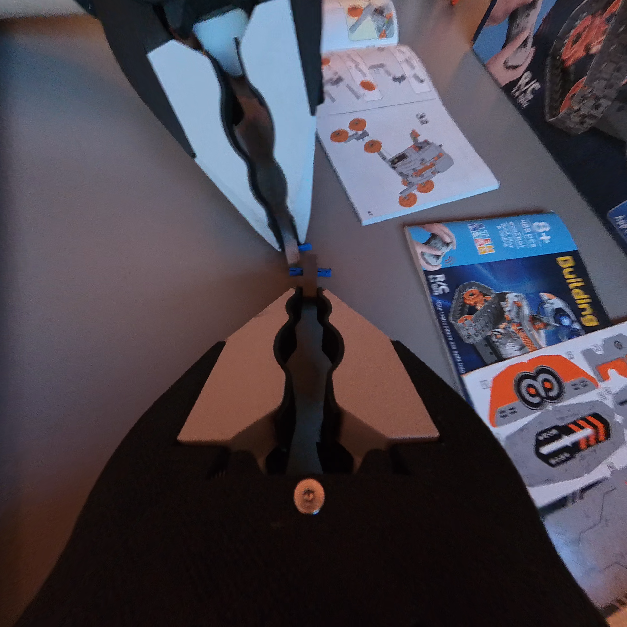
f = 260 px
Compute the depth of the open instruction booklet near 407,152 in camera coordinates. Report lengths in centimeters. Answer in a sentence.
In this image, the depth of the open instruction booklet near 407,152 is roughly 21.3 cm.
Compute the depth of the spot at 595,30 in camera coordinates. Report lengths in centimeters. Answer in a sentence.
In this image, the depth of the spot at 595,30 is roughly 18.6 cm.
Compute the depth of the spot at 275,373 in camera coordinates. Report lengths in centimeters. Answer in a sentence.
In this image, the depth of the spot at 275,373 is roughly 8.2 cm.
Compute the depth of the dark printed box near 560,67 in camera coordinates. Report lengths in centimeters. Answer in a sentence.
In this image, the depth of the dark printed box near 560,67 is roughly 21.0 cm.
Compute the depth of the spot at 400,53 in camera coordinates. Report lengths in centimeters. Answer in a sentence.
In this image, the depth of the spot at 400,53 is roughly 24.4 cm.
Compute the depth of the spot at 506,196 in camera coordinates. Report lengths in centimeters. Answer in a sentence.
In this image, the depth of the spot at 506,196 is roughly 21.1 cm.
